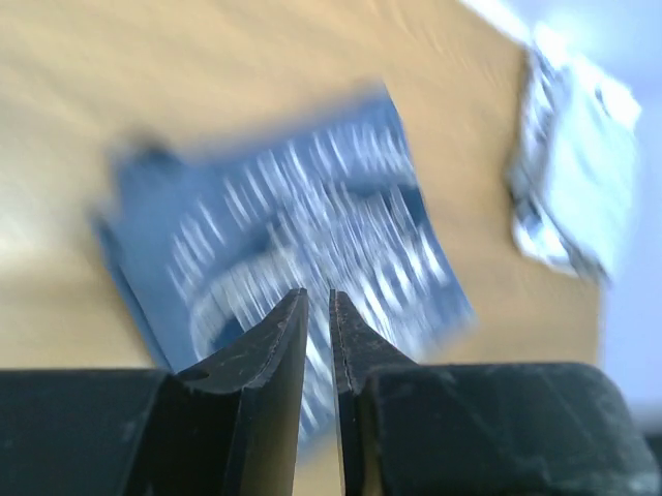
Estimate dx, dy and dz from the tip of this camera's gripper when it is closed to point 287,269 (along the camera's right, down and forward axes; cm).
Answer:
(-3.0, -0.4, 16.4)

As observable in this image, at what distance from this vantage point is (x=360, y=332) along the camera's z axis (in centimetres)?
9.9

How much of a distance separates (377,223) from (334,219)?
4.4 cm

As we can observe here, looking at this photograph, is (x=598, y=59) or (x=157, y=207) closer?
(x=157, y=207)

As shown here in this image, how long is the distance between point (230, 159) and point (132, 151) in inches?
2.49

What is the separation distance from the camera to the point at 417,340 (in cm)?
36.2

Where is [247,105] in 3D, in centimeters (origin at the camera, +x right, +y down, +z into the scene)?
(-6.4, -10.9, 29.7)

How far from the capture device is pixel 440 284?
38.5 centimetres

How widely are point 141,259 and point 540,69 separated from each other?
0.49m

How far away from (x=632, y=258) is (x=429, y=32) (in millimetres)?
482

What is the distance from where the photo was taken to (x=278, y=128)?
0.31 metres

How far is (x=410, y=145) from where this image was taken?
388mm

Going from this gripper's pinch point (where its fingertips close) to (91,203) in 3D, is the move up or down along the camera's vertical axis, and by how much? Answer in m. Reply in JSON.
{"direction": "up", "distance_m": 0.047}

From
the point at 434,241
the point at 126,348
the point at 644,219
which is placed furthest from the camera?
the point at 644,219

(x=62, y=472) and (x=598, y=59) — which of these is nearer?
(x=62, y=472)

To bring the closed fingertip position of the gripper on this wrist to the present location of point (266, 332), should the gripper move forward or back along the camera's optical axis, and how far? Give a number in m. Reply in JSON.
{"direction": "back", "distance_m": 0.050}

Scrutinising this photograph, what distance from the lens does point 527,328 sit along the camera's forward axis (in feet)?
1.61

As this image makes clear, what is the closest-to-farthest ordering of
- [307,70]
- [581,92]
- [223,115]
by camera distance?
1. [223,115]
2. [307,70]
3. [581,92]

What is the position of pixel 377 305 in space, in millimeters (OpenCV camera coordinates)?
(36, 43, 341)

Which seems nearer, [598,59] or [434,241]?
[434,241]

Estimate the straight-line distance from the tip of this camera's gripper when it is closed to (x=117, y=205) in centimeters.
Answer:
16.9

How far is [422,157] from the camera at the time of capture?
0.40 metres

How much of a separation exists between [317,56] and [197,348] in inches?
9.72

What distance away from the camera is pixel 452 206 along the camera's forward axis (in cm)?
42.0

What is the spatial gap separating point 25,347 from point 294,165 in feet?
0.68

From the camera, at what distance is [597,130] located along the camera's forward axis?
19.75 inches

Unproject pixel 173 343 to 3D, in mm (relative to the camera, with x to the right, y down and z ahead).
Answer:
(-105, 59, 264)
